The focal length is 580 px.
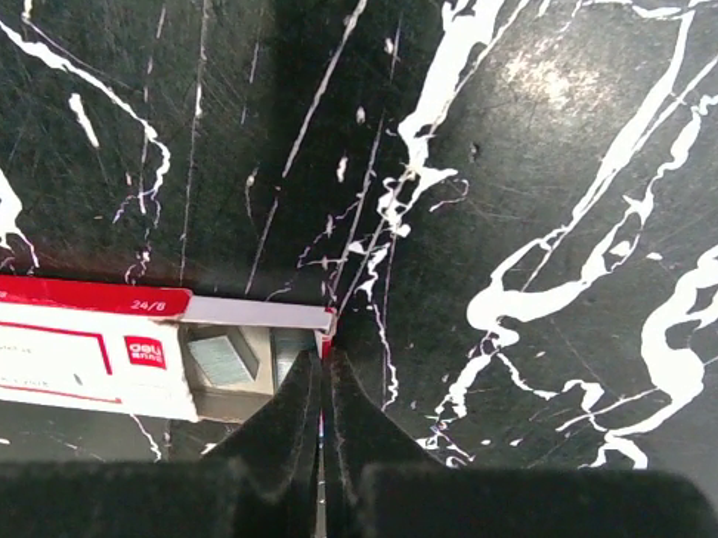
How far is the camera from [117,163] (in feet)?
0.388

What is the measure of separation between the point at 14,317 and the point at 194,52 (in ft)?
0.262

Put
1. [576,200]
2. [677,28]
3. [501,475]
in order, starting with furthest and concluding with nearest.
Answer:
[576,200], [677,28], [501,475]

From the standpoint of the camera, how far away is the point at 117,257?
0.444ft

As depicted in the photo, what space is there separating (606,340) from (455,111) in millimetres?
70

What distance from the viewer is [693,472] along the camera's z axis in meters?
0.170

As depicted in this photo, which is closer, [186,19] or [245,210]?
[186,19]

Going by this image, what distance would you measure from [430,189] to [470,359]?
0.051m

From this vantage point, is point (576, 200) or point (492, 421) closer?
point (576, 200)

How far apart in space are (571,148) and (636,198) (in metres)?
0.018

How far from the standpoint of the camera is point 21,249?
136 mm

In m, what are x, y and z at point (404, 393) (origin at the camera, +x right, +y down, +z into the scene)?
(0.012, 0.034, 0.158)

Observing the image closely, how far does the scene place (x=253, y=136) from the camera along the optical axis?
0.369 ft

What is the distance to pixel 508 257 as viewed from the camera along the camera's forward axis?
12.6 centimetres

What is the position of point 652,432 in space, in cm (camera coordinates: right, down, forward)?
(8.0, 4.5, 16.0)

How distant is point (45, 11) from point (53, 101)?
17mm

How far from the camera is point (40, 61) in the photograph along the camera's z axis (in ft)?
0.346

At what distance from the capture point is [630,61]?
3.88 inches

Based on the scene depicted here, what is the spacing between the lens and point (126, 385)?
14.6cm

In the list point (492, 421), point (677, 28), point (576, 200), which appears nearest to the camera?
point (677, 28)

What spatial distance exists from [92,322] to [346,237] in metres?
0.064

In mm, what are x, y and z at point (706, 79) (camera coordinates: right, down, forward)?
(58, -31, 99)

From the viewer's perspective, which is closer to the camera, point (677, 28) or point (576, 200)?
point (677, 28)
